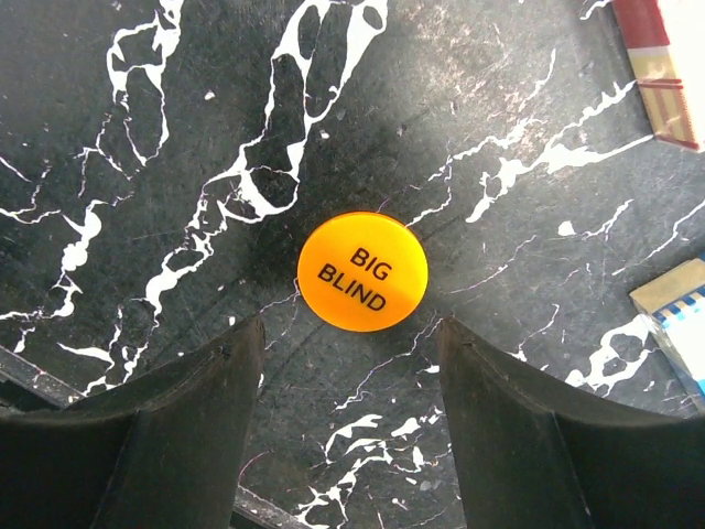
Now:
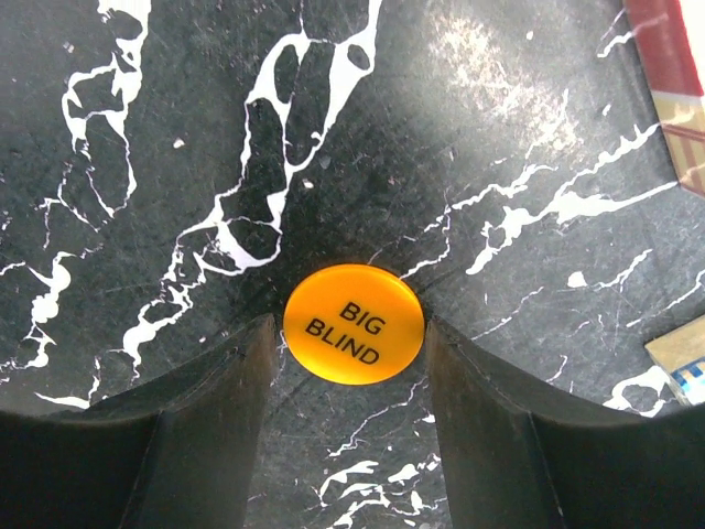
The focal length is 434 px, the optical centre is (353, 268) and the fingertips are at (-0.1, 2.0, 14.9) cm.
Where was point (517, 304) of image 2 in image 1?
[512, 252]
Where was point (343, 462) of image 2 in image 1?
[348, 415]
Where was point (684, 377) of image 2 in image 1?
[664, 315]
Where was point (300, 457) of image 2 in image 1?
[307, 411]
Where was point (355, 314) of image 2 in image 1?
[365, 260]
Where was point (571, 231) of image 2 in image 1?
[560, 181]
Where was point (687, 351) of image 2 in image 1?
[667, 293]
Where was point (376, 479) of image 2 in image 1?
[379, 434]
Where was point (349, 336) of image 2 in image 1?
[358, 282]
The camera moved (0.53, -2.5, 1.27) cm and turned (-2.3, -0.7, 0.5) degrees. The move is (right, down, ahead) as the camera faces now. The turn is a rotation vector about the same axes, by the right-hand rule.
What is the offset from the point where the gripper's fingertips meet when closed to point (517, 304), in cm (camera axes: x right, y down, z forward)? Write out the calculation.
Match in image 1: (512, 252)
Lens distortion: small
Corrected for the turn = (512, 252) rotated by (2.3, 0.7, -0.5) degrees = (518, 233)
Shift in y = 233 − 304 = -71 px
Pixels from centre = 233 − 268 = -35 px
Depth = (focal length × move down − pixels from centre × move ahead) / shift = (434 × (-2.5) − (-35) × 1.27) / (-71) = (-1085 − (-44.45)) / (-71) = -1040.55 / (-71) = 14.7 cm
Right of the camera = (x − centre x) × depth / focal length = (517 − 353) × 14.7 / 434 = 5.6 cm
Down from the camera = (y − centre y) × depth / focal length = (304 − 268) × 14.7 / 434 = 1.2 cm
Offset = (right, down, depth) − fingertips = (5.6, 1.2, 14.7) − (-0.1, 2.0, 14.9) = (5.7, -0.8, -0.2) cm
Would closing now pinch that exact spot? no
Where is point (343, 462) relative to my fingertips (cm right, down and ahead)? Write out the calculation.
Match in image 1: (348, 415)
Lens distortion: small
Corrected for the turn = (348, 415) rotated by (2.3, 0.7, -0.5) degrees = (355, 396)
Shift in y = 396 − 462 = -66 px
Pixels from centre = 396 − 268 = 128 px
Depth = (focal length × move down − pixels from centre × move ahead) / shift = (434 × (-2.5) − 128 × 1.27) / (-66) = (-1085 − 162.56) / (-66) = -1247.56 / (-66) = 18.9 cm
Right of the camera = (x − centre x) × depth / focal length = (343 − 353) × 18.9 / 434 = -0.4 cm
Down from the camera = (y − centre y) × depth / focal length = (462 − 268) × 18.9 / 434 = 8.4 cm
Offset = (right, down, depth) − fingertips = (-0.4, 8.4, 18.9) − (-0.1, 2.0, 14.9) = (-0.3, 6.4, 4.0) cm
Would closing now pinch that exact spot? no
